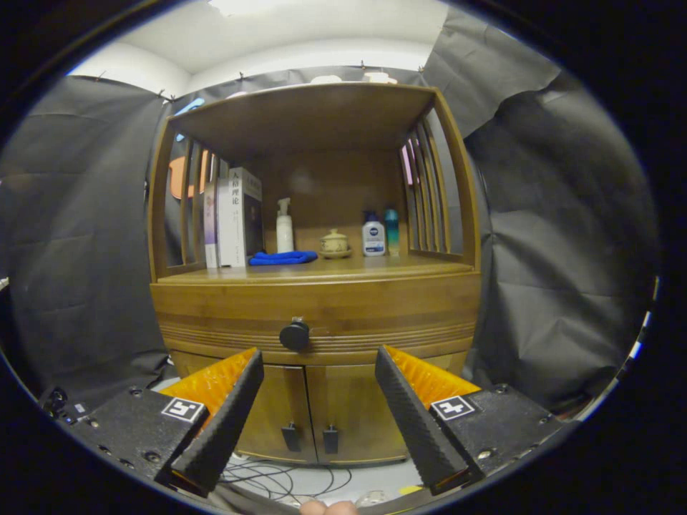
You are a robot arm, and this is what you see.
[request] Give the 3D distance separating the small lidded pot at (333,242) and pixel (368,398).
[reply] The distance is about 0.448m.
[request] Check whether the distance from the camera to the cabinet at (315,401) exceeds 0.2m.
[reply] yes
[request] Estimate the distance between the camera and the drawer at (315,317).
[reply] It's 0.296m away.
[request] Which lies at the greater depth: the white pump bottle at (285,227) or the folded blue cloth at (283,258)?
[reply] The white pump bottle is more distant.
